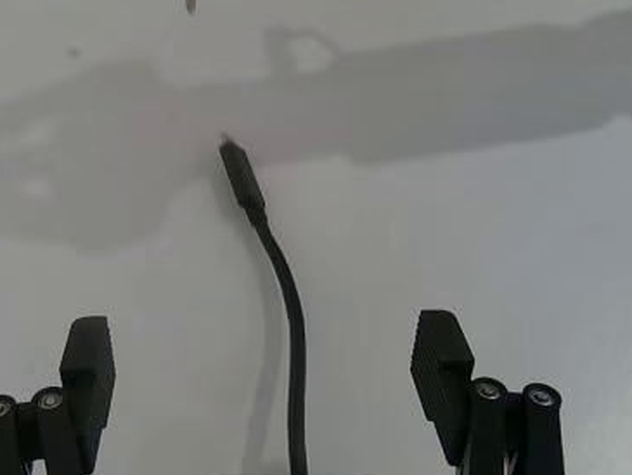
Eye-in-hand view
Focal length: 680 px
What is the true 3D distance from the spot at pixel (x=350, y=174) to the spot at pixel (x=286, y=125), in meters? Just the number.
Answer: 0.037
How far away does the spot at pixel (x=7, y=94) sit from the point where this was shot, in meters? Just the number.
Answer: 0.313
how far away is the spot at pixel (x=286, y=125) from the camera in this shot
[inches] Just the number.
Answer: 11.6
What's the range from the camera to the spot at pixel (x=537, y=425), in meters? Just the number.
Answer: 0.146
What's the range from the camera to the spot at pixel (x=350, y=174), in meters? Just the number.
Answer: 0.282
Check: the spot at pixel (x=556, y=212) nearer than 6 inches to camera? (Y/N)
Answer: N.
